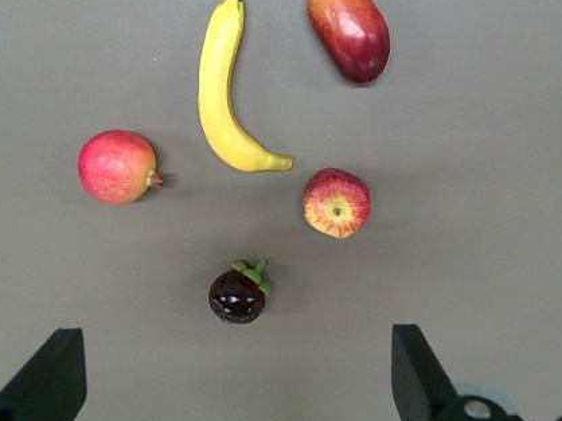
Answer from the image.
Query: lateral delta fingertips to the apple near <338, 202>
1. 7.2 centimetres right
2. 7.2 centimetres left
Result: 1
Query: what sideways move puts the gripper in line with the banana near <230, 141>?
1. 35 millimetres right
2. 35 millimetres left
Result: 2
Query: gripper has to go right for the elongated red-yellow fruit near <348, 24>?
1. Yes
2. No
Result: 1
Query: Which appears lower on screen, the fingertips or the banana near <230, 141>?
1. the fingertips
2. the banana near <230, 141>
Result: 1
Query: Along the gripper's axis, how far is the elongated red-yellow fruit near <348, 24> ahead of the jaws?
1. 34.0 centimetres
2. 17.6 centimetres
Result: 1
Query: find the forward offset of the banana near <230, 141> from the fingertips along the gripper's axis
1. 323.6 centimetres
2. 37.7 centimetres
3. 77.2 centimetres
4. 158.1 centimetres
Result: 2
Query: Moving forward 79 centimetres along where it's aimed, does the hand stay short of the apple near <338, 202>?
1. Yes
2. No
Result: 2
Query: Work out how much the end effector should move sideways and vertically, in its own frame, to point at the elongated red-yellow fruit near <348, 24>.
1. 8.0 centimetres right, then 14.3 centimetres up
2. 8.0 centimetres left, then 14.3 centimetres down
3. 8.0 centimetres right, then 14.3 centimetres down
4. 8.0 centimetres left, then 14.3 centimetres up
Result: 1
